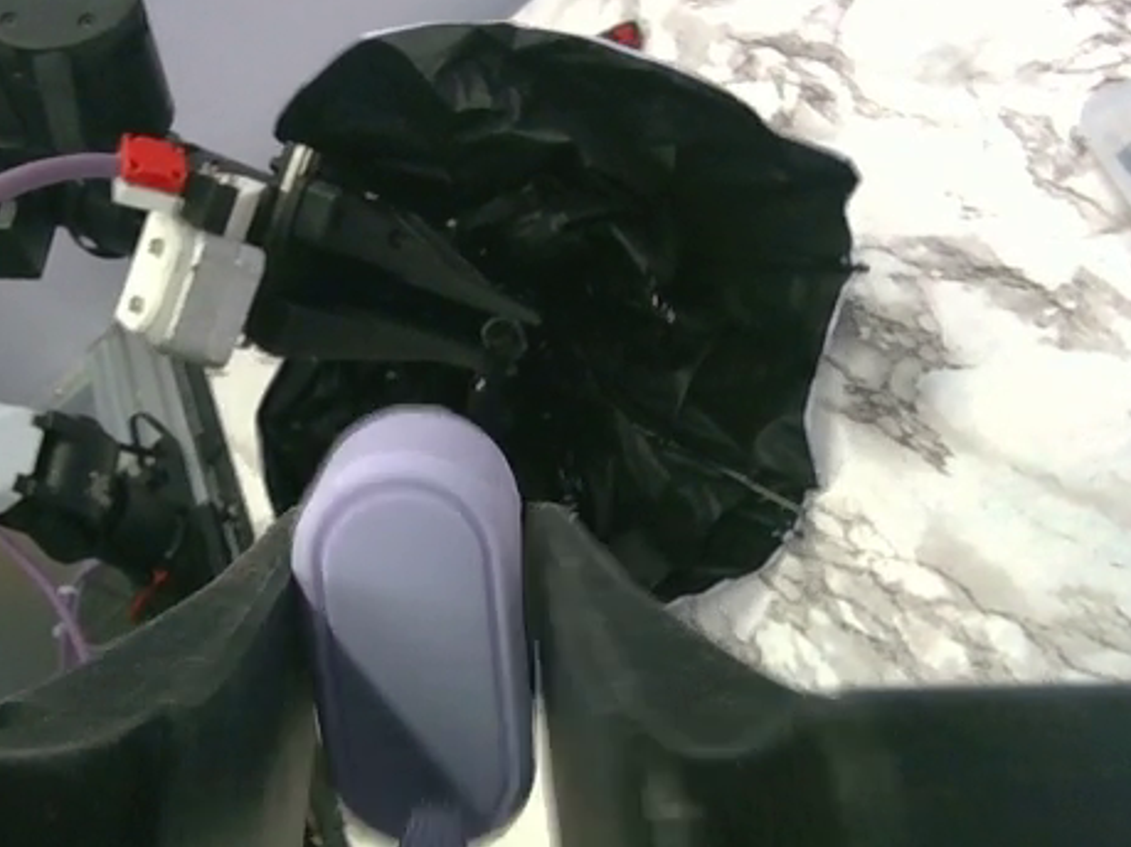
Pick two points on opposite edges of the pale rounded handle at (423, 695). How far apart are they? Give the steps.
Real size ~ 2.7 cm
Endpoints: (317, 702), (531, 688)
Size in pixels = sqrt((531 - 317)**2 + (702 - 688)**2) = 214 px
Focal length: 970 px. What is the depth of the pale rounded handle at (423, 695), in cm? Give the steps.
Depth = focal length * real size / size in pixels = 970 * 2.7 / 214 = 12.2 cm
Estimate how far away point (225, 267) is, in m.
0.310
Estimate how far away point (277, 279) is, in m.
0.358
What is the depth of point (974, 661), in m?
0.419
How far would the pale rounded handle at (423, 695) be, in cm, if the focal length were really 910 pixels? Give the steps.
Depth = focal length * real size / size in pixels = 910 * 2.7 / 214 = 11.5 cm
